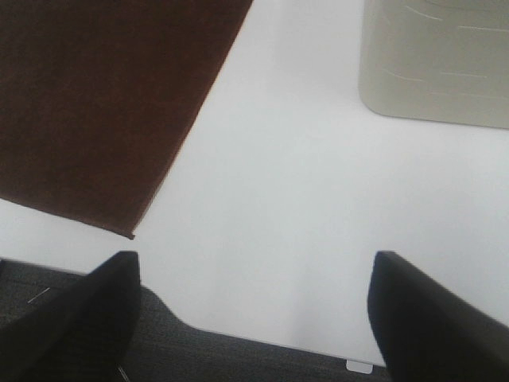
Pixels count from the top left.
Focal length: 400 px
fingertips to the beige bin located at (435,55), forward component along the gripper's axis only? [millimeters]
It's 198 millimeters.
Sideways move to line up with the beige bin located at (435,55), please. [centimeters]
13.4 centimeters to the right, approximately.
